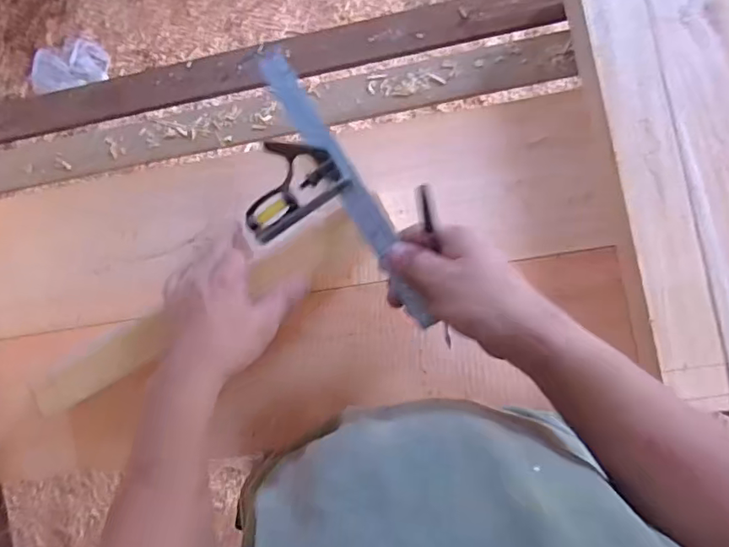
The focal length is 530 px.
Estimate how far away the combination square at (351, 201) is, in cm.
46.7
